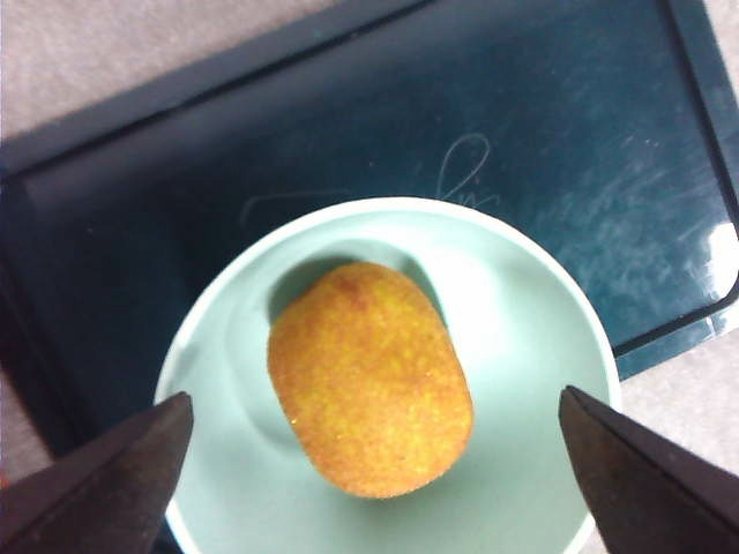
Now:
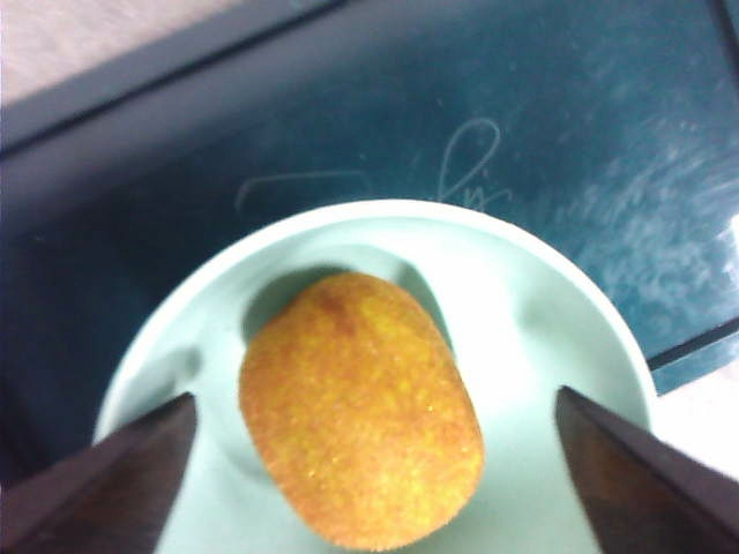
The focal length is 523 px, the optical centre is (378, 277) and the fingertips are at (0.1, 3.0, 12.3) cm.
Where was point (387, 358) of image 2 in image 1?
[394, 330]
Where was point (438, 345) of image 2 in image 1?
[435, 322]
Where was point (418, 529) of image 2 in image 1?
[418, 476]
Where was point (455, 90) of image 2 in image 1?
[452, 109]
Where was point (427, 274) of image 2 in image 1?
[426, 266]
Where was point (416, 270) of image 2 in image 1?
[417, 262]
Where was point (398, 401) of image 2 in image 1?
[402, 366]
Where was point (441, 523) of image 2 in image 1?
[436, 474]
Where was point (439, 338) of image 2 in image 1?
[436, 317]
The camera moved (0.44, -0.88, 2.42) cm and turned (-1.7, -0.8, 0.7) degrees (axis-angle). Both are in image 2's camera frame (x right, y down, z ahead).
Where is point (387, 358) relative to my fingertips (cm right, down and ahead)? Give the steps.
Match in image 1: (394, 330)
Lens distortion: small
Corrected for the turn = (394, 330) rotated by (1.7, 0.8, -0.7) degrees = (402, 314)
Disparity in y = 314 − 358 = -44 px
Pixels from centre = 314 − 277 = 37 px
Depth = (focal length × move down − pixels from centre × move ahead) ÷ disparity = (523 × (-0.88) − 37 × 2.42) ÷ (-44) = (-460.24 − 89.54) ÷ (-44) = -549.78 ÷ (-44) = 12.5 cm
Right of the camera = (x − centre x) × depth ÷ focal length = (387 − 378) × 12.5 ÷ 523 = 0.2 cm
Down from the camera = (y − centre y) × depth ÷ focal length = (358 − 277) × 12.5 ÷ 523 = 1.9 cm
From the fingertips = (right, down, depth) − fingertips = (0.2, 1.9, 12.5) − (0.1, 3.0, 12.3) = (0.1, -1.1, 0.2) cm
Is that point where the fingertips would close? maybe
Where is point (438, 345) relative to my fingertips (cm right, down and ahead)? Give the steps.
Match in image 1: (435, 322)
Lens distortion: small
Corrected for the turn = (435, 322) rotated by (1.7, 0.8, -0.7) degrees = (443, 306)
Disparity in y = 306 − 345 = -39 px
Pixels from centre = 306 − 277 = 29 px
Depth = (focal length × move down − pixels from centre × move ahead) ÷ disparity = (523 × (-0.88) − 29 × 2.42) ÷ (-39) = (-460.24 − 70.18) ÷ (-39) = -530.42 ÷ (-39) = 13.6 cm
Right of the camera = (x − centre x) × depth ÷ focal length = (438 − 378) × 13.6 ÷ 523 = 1.6 cm
Down from the camera = (y − centre y) × depth ÷ focal length = (345 − 277) × 13.6 ÷ 523 = 1.8 cm
From the fingertips = (right, down, depth) − fingertips = (1.6, 1.8, 13.6) − (0.1, 3.0, 12.3) = (1.5, -1.2, 1.3) cm
Is that point where the fingertips would close? no
